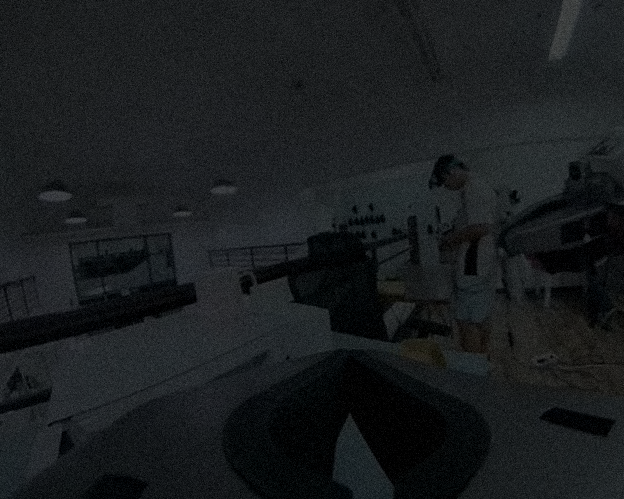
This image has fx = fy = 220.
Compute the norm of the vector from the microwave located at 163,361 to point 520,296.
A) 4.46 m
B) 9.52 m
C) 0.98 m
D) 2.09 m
D) 2.09 m

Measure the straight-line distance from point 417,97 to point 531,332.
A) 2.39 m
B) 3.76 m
B) 3.76 m

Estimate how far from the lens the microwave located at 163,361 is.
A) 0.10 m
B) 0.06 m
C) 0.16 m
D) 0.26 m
D) 0.26 m

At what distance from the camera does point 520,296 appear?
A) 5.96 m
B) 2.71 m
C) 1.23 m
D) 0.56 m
C) 1.23 m

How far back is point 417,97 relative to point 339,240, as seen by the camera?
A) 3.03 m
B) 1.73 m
B) 1.73 m

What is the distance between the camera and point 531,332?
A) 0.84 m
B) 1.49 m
B) 1.49 m

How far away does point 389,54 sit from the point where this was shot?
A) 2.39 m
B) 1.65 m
A) 2.39 m

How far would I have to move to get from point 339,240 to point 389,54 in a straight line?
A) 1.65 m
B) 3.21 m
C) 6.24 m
B) 3.21 m

